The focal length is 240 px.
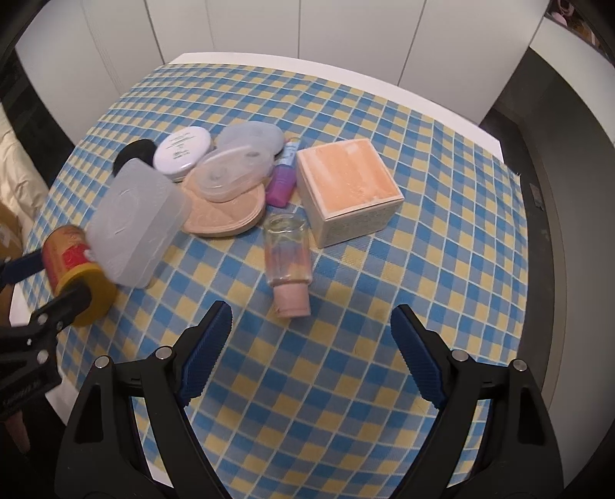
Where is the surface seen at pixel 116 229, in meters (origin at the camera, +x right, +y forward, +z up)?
(-0.134, 0.125, 0.009)

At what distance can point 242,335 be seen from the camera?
0.452ft

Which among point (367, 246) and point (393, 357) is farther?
point (367, 246)

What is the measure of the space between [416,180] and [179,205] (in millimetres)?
187

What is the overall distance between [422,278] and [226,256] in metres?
0.139

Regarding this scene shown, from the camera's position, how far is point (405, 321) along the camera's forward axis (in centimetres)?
9.4

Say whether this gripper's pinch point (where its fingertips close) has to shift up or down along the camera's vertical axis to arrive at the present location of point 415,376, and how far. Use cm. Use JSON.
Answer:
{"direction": "down", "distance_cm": 1.8}

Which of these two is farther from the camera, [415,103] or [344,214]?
[415,103]

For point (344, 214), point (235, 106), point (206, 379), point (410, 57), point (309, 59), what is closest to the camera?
point (206, 379)

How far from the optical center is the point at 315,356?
0.443 ft

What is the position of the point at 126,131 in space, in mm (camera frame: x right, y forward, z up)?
(-226, 202, 137)

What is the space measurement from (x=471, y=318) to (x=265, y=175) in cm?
18.8

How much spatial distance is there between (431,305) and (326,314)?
0.251ft

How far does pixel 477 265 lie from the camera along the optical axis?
6.32 inches

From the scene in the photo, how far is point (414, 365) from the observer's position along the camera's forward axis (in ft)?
0.263

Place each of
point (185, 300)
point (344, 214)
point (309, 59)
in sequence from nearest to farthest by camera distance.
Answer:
point (344, 214), point (185, 300), point (309, 59)

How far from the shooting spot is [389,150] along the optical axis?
197 millimetres

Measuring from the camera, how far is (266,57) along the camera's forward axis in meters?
0.260

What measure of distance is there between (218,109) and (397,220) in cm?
21.0

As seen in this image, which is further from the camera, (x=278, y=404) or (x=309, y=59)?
(x=309, y=59)

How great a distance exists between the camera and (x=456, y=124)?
22.5 centimetres

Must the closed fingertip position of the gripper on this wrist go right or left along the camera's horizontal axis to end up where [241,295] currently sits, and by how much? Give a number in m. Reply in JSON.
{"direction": "left", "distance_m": 0.045}

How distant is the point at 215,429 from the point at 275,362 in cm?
6.9

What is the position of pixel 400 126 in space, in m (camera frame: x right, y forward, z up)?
(0.095, 0.212, 0.121)

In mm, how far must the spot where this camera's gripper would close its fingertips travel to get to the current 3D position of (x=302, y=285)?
13

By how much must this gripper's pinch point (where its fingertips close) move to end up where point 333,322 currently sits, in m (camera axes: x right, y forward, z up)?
(0.015, 0.014, -0.014)

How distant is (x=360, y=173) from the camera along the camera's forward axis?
13.0cm
